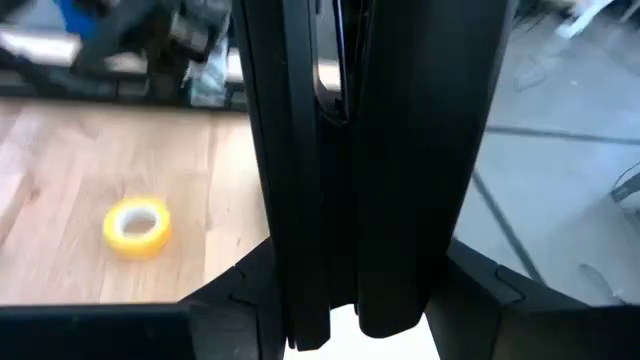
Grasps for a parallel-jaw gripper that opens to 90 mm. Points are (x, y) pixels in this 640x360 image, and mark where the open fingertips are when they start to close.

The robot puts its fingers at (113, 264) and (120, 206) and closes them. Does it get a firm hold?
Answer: Yes

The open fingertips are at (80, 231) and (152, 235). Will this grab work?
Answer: No

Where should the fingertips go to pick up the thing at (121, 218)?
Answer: [[96, 246], [179, 219]]

